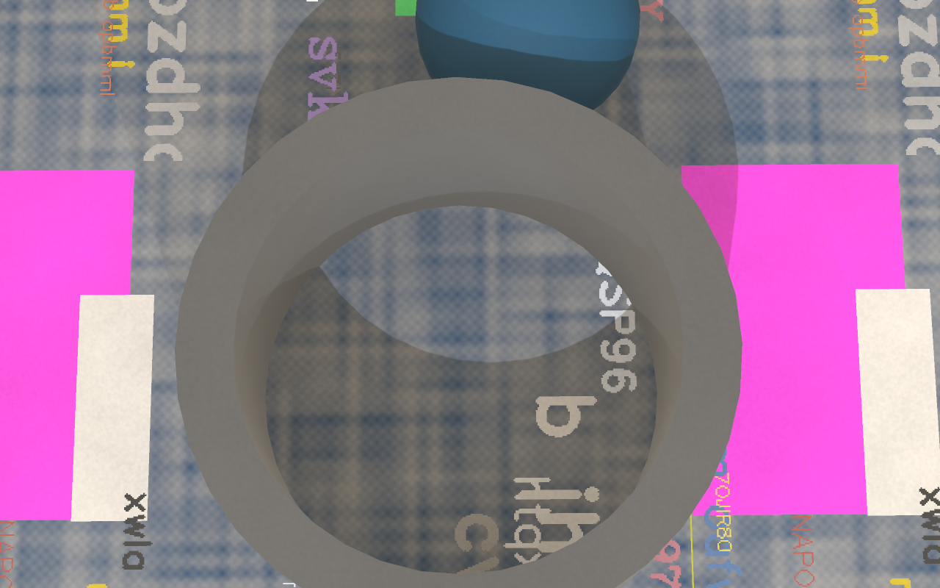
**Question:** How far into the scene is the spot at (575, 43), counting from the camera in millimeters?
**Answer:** Around 335 mm.

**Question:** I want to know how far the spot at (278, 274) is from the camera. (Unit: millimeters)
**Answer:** Around 340 mm.

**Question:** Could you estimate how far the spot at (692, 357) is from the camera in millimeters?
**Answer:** Around 312 mm.

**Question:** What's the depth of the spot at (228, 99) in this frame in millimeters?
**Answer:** Around 373 mm.

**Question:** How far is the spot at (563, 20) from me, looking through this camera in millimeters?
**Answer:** Around 333 mm.

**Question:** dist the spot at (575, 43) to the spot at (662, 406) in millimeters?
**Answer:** Around 69 mm.

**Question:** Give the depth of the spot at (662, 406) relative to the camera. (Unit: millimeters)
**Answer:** Around 346 mm.

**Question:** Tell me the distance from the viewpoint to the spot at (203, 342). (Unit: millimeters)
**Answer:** Around 313 mm.

